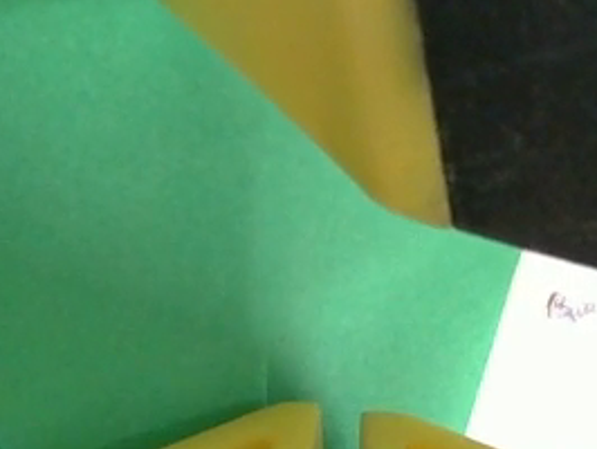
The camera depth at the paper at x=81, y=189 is 7.9 cm.
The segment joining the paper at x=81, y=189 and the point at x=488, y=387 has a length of 6.5 cm.
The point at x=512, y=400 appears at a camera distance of 12.3 cm.
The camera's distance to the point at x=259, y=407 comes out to 9.5 cm.
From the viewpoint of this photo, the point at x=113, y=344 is 8.3 cm away.
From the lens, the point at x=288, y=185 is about 9.2 cm away.
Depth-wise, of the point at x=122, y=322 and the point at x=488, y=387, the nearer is the point at x=122, y=322.
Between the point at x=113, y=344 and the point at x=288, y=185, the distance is 2.3 cm.
